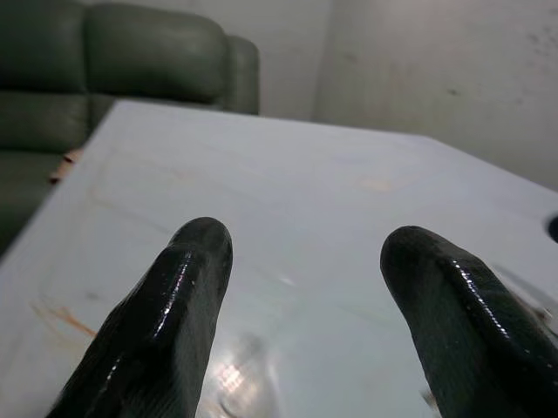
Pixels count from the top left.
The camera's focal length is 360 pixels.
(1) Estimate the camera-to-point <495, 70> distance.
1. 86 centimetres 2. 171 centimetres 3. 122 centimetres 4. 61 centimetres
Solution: 1.
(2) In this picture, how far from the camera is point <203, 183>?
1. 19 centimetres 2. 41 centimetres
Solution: 2.
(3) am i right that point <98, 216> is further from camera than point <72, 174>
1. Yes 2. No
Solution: 2.
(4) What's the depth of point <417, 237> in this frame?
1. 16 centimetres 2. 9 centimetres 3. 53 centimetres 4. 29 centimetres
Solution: 2.
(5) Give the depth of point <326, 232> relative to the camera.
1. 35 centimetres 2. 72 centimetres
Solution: 1.
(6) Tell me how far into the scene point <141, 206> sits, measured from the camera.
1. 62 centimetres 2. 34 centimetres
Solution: 2.
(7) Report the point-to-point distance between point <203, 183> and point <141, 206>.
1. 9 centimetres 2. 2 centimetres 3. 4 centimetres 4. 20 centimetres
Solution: 1.
